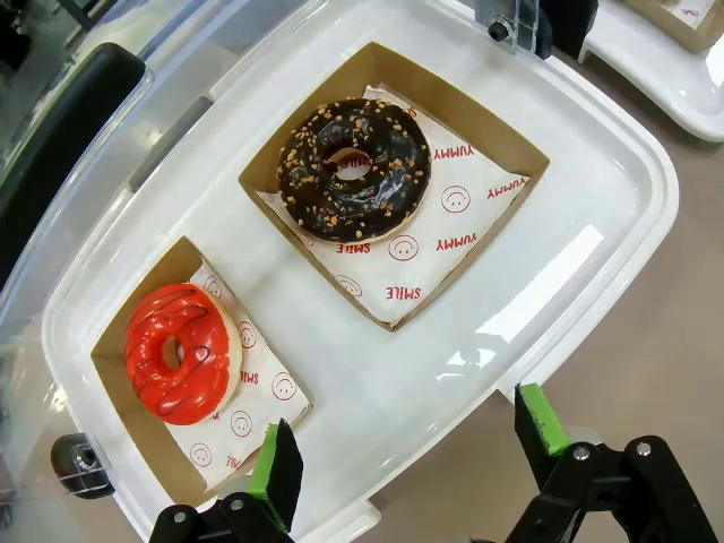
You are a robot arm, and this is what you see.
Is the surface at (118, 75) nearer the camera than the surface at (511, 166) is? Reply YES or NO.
YES.
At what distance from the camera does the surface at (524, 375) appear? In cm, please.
Around 20.4 centimeters.
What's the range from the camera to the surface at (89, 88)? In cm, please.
Around 6.9 centimeters.
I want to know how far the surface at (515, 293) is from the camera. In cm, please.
Around 22.9 centimeters.
